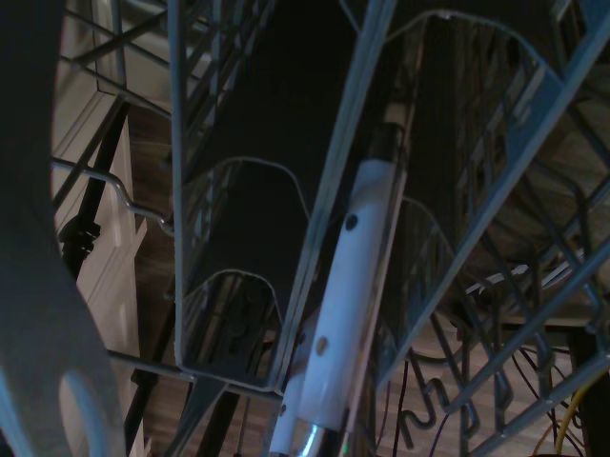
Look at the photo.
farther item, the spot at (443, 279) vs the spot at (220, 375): spot at (220, 375)
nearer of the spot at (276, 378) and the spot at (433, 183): spot at (433, 183)
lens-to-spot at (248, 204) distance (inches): 9.0
